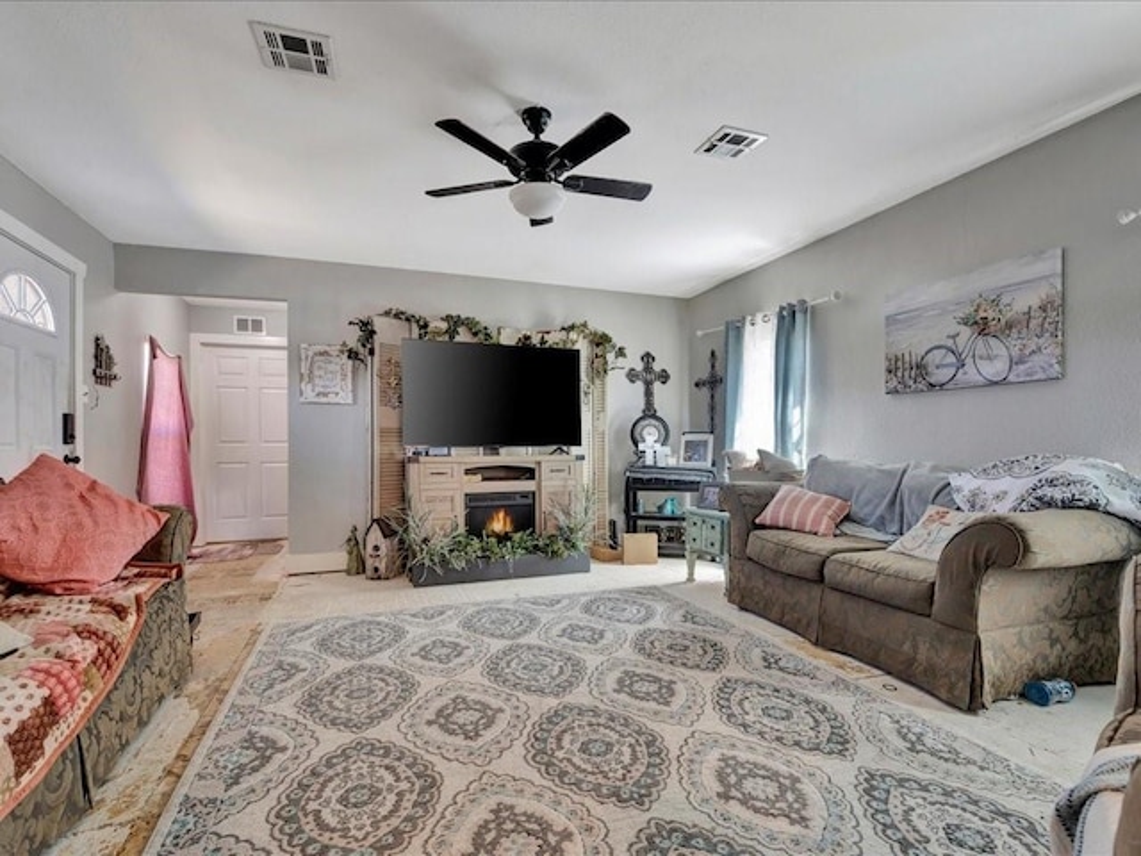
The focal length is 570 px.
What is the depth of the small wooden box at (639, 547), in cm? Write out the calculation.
Opposite edges: (621, 548), (658, 548)
Actual size ≈ 30.8 cm
Size in pixels = 658 - 621 = 37 px
Depth = focal length * actual size / size in pixels = 570 * 30.8 / 37 = 474.5 cm
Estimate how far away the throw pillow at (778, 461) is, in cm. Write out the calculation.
Opposite edges: (757, 454), (801, 469)
Actual size ≈ 33.1 cm
Size in pixels = sqrt((801 - 757)^2 + (469 - 454)^2) = 46 px
Depth = focal length * actual size / size in pixels = 570 * 33.1 / 46 = 410.2 cm
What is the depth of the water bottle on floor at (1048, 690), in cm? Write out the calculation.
Opposite edges: (1021, 694), (1075, 691)
Actual size ≈ 20.3 cm
Size in pixels = sqrt((1075 - 1021)^2 + (694 - 691)^2) = 54 px
Depth = focal length * actual size / size in pixels = 570 * 20.3 / 54 = 214.3 cm
